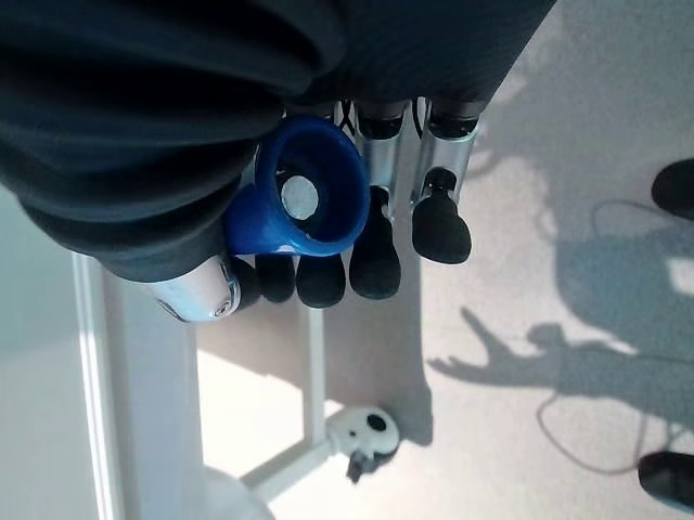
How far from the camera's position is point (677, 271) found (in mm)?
395

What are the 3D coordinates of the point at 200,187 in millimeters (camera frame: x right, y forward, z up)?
(-23, 60, 15)

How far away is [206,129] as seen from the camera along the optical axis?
0.052m

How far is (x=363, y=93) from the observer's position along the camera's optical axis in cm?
8.5

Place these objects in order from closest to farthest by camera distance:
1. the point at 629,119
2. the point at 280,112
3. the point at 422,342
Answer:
the point at 280,112, the point at 629,119, the point at 422,342

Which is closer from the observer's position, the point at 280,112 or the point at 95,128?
the point at 95,128

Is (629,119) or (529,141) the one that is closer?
(629,119)

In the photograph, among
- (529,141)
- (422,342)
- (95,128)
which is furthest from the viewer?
(422,342)

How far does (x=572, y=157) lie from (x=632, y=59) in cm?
12.6

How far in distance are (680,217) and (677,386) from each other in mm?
206

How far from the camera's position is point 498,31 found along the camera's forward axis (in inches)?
2.67

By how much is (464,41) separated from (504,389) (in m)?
0.586

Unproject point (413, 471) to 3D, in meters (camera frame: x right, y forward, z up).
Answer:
(0.165, 0.674, -0.390)

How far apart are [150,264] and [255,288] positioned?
46 millimetres

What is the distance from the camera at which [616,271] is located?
434 millimetres

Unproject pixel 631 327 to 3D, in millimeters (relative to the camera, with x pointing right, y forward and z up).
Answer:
(381, 430, -67)

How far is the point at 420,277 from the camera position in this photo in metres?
0.616

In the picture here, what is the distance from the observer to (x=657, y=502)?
441 mm

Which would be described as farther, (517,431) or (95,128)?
(517,431)

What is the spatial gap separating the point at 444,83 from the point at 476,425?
627 millimetres

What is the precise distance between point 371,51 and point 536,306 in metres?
0.526

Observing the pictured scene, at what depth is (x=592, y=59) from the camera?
1.440ft

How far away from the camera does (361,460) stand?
600 mm
